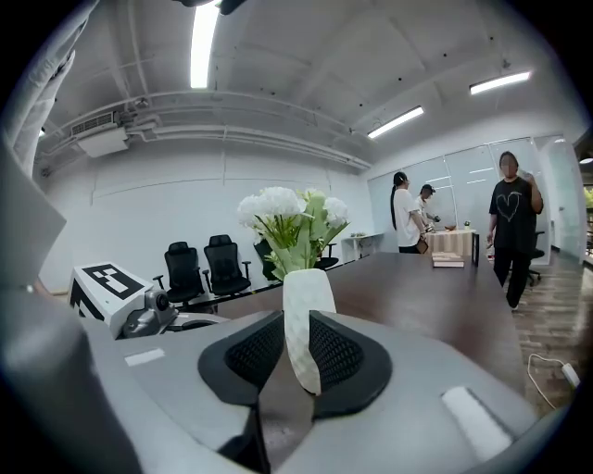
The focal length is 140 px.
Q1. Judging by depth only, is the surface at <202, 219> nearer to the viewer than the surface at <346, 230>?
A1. yes

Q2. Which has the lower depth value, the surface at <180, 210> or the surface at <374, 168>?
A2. the surface at <180, 210>

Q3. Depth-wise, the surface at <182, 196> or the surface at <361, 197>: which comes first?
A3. the surface at <182, 196>

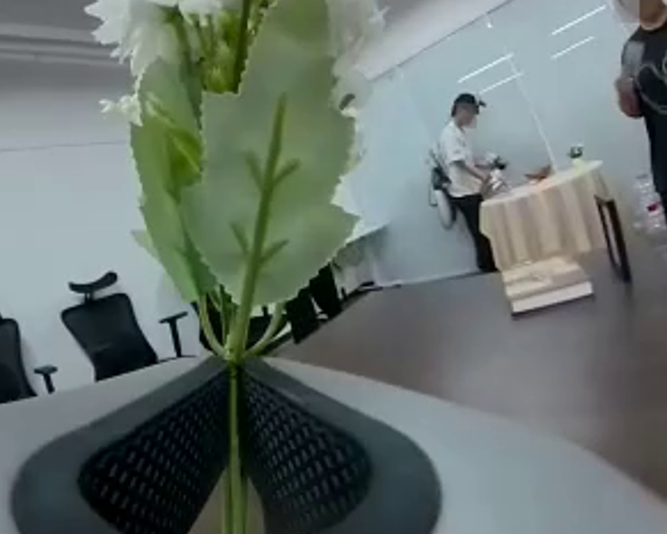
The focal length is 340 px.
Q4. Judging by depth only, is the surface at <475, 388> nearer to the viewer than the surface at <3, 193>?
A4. yes

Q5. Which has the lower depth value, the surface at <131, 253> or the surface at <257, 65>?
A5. the surface at <257, 65>

